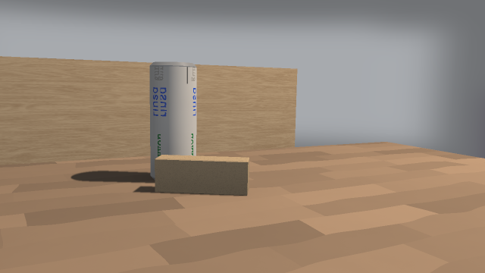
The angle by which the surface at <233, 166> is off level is 90°.
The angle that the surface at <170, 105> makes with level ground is 90°.
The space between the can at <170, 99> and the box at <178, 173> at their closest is 14 mm.
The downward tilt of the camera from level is 7°.
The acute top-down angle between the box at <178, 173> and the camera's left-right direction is 4°.
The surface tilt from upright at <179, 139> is 0°.
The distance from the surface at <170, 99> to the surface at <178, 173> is 84 mm.
